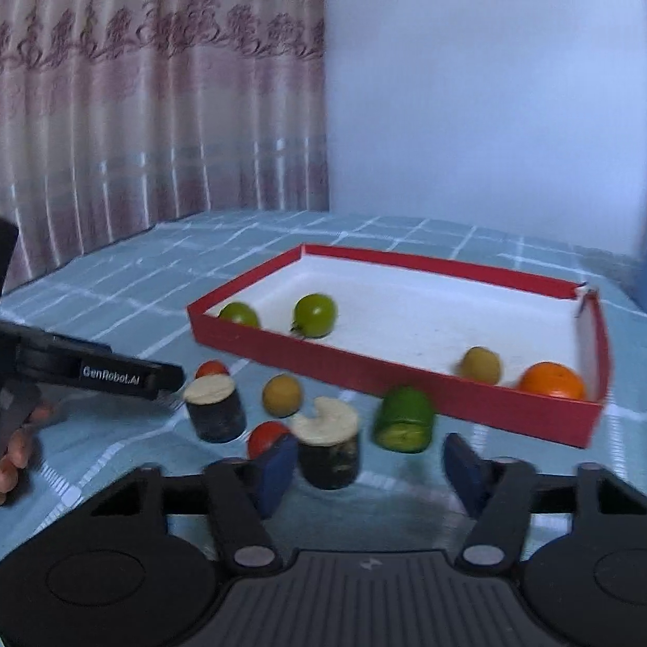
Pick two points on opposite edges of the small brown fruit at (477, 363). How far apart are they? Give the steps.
Actual size ≈ 2.8 cm
Edges: (461, 358), (501, 372)
Size in the image = √((501 - 461)² + (372 - 358)²) = 42 px
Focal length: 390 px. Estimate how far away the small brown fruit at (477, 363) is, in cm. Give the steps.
Depth = focal length × actual size / size in the image = 390 × 2.8 / 42 = 26.0 cm
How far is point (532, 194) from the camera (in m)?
0.989
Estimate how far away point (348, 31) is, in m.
1.073
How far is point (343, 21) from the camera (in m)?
1.060
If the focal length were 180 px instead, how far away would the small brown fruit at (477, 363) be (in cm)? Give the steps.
Depth = focal length × actual size / size in the image = 180 × 2.8 / 42 = 12.0 cm
